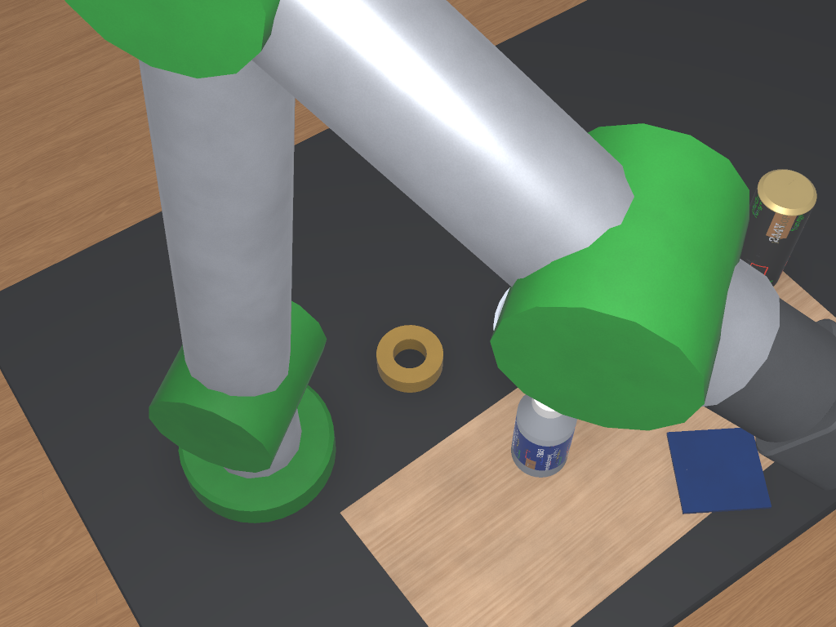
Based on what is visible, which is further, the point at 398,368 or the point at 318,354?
the point at 398,368

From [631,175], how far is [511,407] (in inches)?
21.33

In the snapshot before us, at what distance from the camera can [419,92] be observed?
500 millimetres

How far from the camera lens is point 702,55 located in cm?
130.4

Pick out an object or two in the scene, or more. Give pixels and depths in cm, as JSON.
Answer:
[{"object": "tile", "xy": [718, 470], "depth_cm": 102.5}, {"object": "bottle", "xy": [540, 438], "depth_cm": 96.2}]

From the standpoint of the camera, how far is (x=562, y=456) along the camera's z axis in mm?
1002

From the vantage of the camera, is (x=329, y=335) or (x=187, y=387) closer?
(x=187, y=387)

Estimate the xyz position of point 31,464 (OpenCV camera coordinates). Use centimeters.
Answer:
(-68.4, 26.8, 201.6)

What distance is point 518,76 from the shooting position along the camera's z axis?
1.726 feet

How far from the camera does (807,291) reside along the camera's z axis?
113.2 centimetres

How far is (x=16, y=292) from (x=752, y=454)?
28.53 inches

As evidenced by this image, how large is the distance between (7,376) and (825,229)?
82.8 cm

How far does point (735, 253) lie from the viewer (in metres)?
0.561

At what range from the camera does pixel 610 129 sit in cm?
56.9

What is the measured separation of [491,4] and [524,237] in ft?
7.269

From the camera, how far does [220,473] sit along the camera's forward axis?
3.249 ft

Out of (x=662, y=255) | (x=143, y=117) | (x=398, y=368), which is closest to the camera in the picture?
(x=662, y=255)

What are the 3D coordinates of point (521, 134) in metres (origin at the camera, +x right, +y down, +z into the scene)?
(0.047, -0.081, 0.513)
